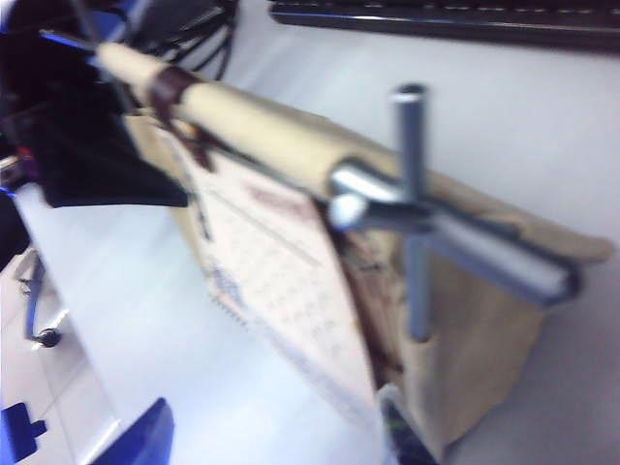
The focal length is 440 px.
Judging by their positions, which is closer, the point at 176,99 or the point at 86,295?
the point at 176,99

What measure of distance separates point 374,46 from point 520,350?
24.8 cm

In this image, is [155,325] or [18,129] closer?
[18,129]

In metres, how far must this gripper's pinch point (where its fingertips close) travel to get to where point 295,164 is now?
0.053

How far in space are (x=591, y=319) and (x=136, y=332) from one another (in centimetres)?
28.6

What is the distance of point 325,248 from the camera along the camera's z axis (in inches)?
4.77

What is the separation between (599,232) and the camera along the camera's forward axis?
200 mm

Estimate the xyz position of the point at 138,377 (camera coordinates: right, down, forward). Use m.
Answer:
(-0.121, 0.100, 0.303)

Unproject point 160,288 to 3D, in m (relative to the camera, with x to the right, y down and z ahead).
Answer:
(-0.117, 0.043, 0.334)

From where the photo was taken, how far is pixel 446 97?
0.279 m

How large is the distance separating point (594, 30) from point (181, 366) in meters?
0.304

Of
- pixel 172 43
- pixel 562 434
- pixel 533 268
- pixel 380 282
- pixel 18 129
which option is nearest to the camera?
pixel 533 268

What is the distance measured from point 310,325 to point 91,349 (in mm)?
253

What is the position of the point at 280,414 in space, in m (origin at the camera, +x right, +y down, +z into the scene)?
(-0.019, 0.099, 0.238)

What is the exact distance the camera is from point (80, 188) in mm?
246

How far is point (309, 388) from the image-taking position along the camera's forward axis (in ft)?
0.775

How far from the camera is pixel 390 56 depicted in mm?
322

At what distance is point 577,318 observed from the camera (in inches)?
7.43

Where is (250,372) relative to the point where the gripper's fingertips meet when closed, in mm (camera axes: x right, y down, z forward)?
(-29, 46, 164)

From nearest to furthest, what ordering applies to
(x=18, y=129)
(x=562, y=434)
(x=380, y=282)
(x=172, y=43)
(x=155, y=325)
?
(x=380, y=282) < (x=562, y=434) < (x=18, y=129) < (x=155, y=325) < (x=172, y=43)

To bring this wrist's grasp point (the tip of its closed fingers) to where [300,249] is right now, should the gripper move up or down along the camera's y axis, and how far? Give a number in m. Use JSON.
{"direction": "up", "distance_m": 0.032}

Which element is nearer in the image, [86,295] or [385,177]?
[385,177]

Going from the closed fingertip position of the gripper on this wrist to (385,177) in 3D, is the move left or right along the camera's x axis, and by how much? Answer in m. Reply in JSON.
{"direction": "right", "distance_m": 0.023}

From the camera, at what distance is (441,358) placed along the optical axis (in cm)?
12.0

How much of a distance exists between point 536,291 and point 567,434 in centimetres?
13.9

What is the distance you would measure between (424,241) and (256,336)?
197 mm

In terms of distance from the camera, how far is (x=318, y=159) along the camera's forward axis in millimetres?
97
